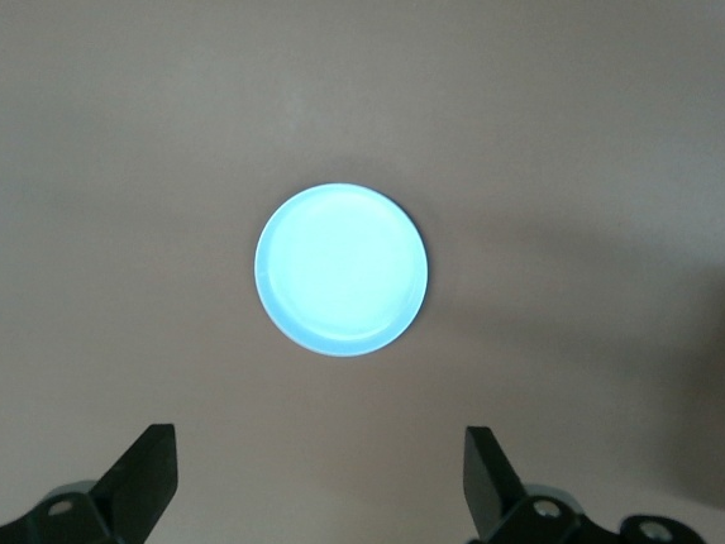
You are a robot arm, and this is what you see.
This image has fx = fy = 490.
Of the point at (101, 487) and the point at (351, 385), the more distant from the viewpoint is the point at (351, 385).
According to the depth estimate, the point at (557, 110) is 477mm from the camera.
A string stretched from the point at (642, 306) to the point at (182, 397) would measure 530mm.
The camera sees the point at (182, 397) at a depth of 600mm.
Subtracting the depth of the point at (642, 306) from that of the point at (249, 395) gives 83mm.
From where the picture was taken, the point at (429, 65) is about 485mm away.
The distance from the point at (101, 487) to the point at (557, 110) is 488mm.
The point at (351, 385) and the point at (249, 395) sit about 125mm from each other.
